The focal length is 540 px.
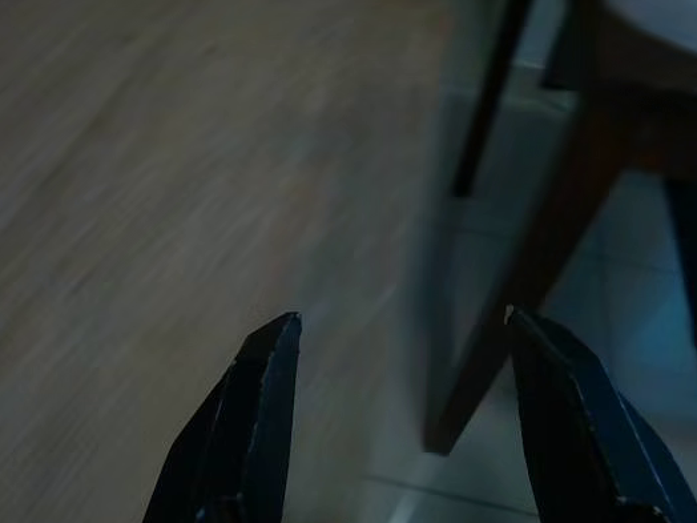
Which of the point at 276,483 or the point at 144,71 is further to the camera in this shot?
the point at 144,71

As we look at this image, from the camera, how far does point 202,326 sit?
0.214 meters

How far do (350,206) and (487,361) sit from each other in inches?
15.56

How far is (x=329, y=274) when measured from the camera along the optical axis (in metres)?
0.232

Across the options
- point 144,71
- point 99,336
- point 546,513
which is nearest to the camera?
point 546,513

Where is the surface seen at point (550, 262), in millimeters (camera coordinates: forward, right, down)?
(456, 171, 1)

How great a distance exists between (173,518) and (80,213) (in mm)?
212

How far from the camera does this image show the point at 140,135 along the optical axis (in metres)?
0.278

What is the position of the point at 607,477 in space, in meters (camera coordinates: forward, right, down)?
(0.067, 0.032, 0.027)

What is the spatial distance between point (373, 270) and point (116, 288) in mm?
106

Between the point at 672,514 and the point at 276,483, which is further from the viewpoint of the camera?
the point at 276,483

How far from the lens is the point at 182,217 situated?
247 millimetres

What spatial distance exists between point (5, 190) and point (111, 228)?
5.7 cm

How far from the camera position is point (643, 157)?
1.190ft

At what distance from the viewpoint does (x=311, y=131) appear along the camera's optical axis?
11.25 inches

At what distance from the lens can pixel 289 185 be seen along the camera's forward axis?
262 millimetres

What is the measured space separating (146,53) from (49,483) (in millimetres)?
246

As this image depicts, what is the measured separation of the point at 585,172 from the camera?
38.4 cm

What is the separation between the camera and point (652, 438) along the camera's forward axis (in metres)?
0.073

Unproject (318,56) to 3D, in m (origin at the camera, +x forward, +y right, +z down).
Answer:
(0.324, -0.018, -0.123)

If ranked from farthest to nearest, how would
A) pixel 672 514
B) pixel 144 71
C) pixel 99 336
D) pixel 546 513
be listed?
pixel 144 71 > pixel 99 336 > pixel 546 513 > pixel 672 514

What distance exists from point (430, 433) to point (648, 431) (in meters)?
0.749

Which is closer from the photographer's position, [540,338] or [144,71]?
[540,338]
